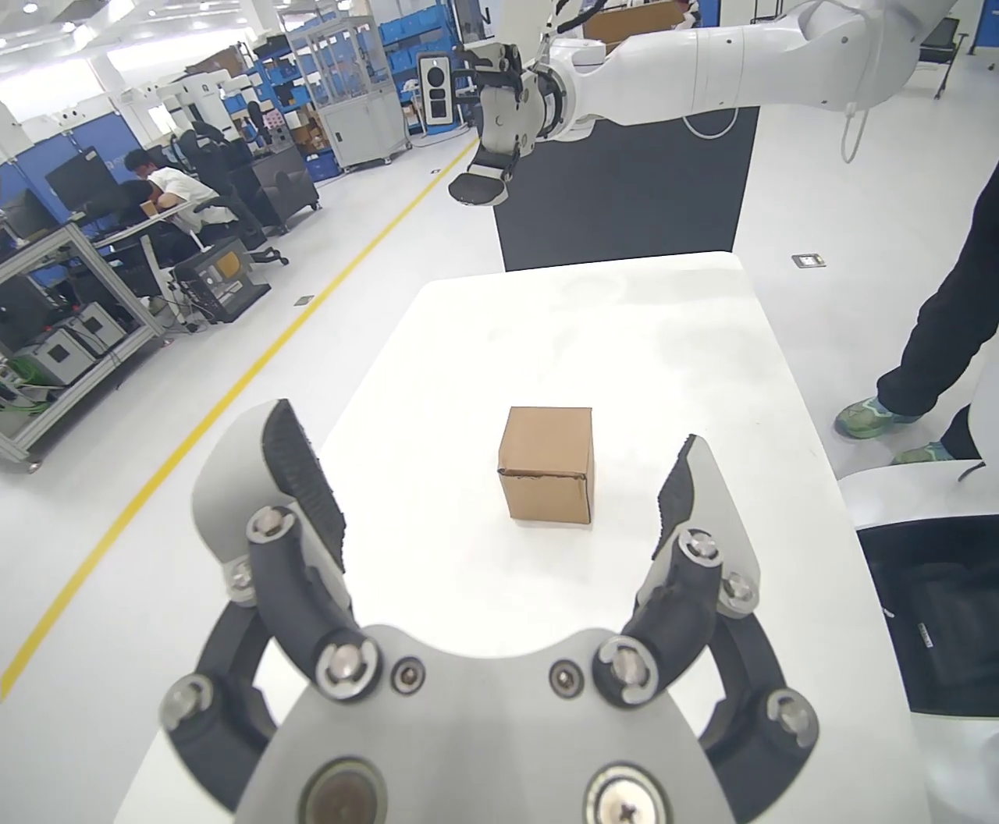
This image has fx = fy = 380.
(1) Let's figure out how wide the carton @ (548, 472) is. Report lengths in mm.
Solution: 83 mm.
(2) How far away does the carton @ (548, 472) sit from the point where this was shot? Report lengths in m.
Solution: 0.322 m.
